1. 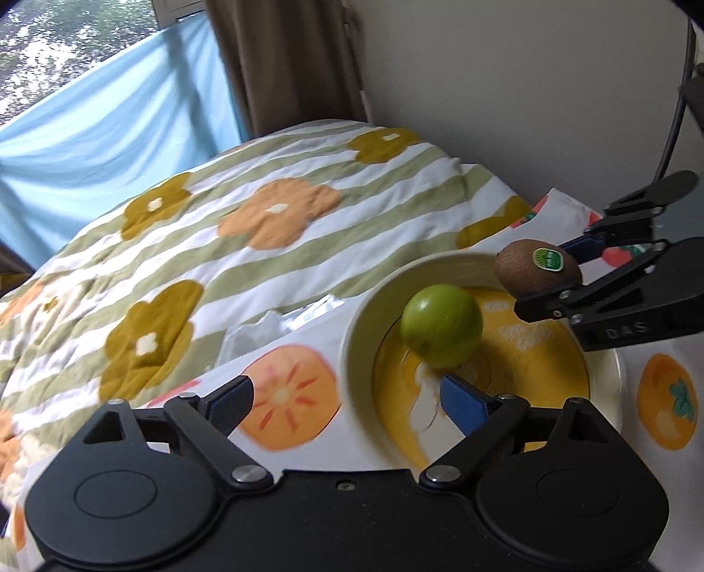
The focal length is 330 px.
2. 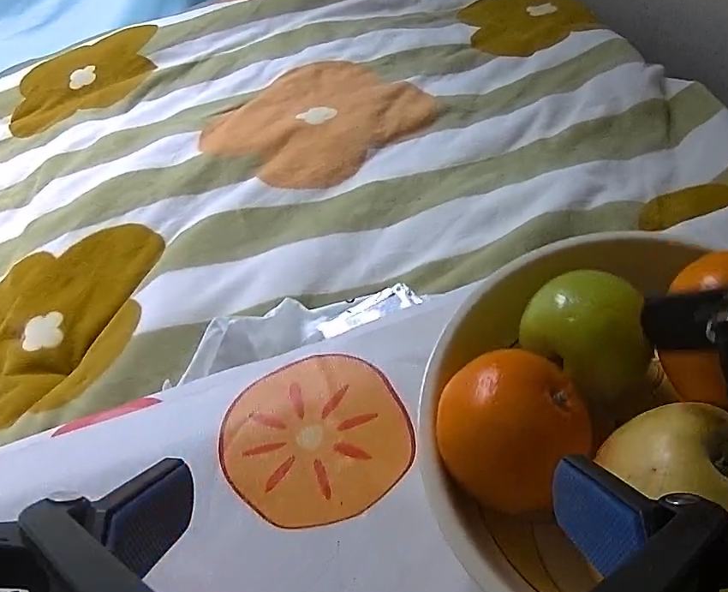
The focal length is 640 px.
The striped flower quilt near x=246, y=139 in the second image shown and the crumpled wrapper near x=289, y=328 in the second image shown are 35.6 centimetres apart.
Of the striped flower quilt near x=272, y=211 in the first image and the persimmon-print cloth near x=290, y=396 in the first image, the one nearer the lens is the persimmon-print cloth.
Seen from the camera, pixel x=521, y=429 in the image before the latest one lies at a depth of 8.7 centimetres.
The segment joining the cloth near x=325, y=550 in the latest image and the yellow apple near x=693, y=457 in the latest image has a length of 14.0 centimetres.
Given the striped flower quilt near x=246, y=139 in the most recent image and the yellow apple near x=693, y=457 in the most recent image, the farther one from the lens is the striped flower quilt.
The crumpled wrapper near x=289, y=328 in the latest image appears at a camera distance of 49.4 centimetres.
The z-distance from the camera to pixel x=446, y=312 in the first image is 19.8 centimetres.
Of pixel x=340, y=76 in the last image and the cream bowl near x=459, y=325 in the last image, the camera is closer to the cream bowl near x=459, y=325 in the last image.
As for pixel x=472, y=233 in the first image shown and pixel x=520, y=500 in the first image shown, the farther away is pixel x=472, y=233 in the first image shown.
